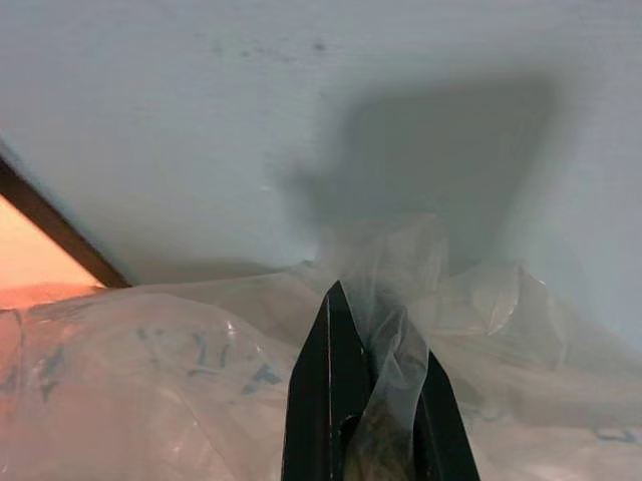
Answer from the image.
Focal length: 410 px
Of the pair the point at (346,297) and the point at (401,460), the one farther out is the point at (346,297).
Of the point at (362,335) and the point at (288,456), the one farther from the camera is the point at (362,335).
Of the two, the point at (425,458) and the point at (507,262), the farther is the point at (507,262).
